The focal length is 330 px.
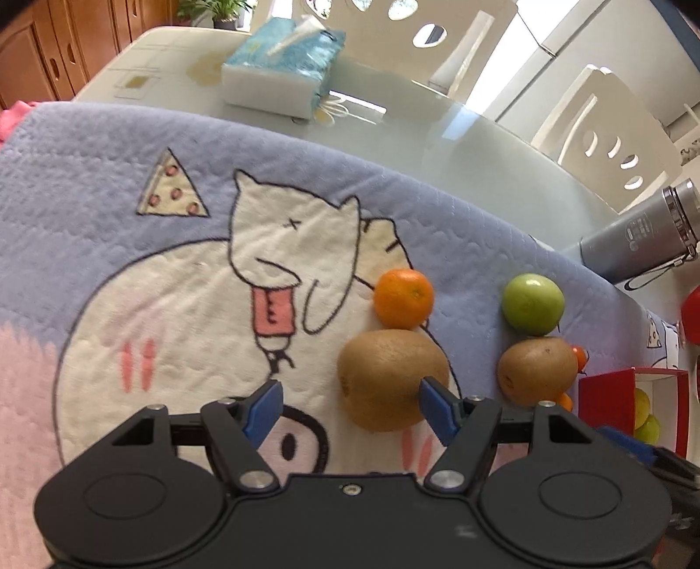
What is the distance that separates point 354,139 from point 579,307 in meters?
0.28

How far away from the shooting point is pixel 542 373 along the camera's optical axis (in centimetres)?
19.7

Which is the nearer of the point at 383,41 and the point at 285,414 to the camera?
the point at 285,414

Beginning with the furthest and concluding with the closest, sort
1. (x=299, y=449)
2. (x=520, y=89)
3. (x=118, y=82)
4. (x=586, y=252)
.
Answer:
(x=520, y=89)
(x=586, y=252)
(x=118, y=82)
(x=299, y=449)

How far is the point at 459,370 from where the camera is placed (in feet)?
0.73

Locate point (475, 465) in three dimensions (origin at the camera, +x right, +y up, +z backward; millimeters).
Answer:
(28, -36, -64)

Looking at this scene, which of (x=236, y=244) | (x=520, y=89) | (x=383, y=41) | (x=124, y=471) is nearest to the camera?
(x=124, y=471)

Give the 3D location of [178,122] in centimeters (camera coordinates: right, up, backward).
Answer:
(-13.5, 14.5, -19.9)

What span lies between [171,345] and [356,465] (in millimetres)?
134

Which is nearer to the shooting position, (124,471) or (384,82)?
(124,471)

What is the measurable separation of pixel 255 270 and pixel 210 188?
0.231 feet

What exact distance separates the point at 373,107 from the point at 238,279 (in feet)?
0.83

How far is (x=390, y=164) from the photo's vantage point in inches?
11.41

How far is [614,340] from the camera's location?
28.4 centimetres

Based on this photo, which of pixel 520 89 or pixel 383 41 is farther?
pixel 520 89

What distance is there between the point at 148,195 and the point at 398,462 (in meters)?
0.25

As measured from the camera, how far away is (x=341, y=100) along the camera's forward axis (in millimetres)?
300

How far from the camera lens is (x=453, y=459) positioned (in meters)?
0.07

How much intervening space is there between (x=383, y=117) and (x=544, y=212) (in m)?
0.23

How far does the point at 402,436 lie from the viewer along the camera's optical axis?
0.20 metres

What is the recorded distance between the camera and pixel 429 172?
302mm

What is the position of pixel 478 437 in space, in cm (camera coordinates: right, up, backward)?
(3.3, -3.4, -7.6)

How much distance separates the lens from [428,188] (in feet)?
0.81
